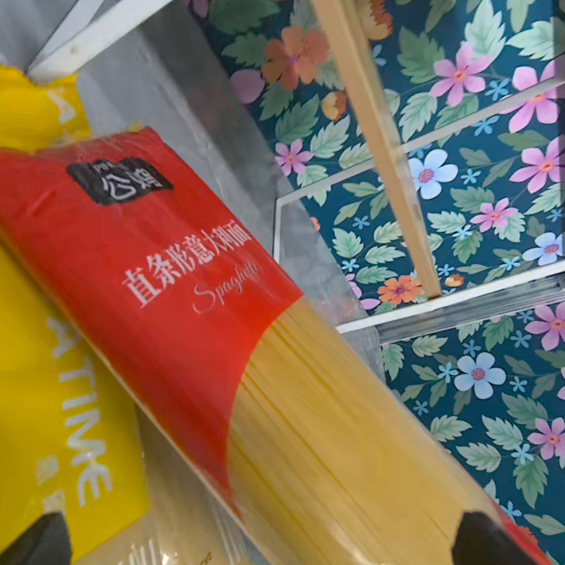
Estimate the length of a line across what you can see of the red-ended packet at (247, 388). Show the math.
Real size ≈ 7.2 cm
Opposite edges: (179, 448), (324, 322)
Size in pixels = √((324 − 179)² + (448 − 322)²) = 192 px
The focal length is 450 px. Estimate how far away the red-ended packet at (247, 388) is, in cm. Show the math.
Depth = focal length × real size ÷ size in pixels = 450 × 7.2 ÷ 192 = 16.9 cm
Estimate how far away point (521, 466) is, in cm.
75.0
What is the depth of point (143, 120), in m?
0.336
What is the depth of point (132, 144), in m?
0.201
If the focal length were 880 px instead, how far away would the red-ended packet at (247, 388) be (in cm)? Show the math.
Depth = focal length × real size ÷ size in pixels = 880 × 7.2 ÷ 192 = 33.0 cm
